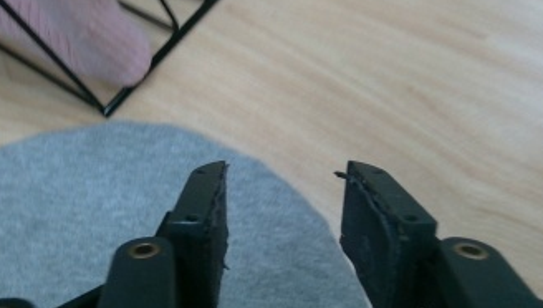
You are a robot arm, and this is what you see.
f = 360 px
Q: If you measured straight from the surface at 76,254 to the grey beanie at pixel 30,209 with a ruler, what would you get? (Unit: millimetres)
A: 32 millimeters
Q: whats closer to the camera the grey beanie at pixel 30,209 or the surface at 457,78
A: The grey beanie at pixel 30,209
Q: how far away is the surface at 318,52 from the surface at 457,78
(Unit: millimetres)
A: 77 millimeters
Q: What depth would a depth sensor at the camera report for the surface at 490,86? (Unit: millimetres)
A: 200 millimeters
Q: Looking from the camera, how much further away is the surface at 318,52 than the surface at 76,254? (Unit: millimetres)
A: 58 millimeters
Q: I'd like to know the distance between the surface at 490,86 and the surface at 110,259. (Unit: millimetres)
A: 210 millimeters
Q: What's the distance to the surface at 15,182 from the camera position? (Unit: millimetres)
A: 160 millimeters
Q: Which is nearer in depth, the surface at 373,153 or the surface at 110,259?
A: The surface at 110,259
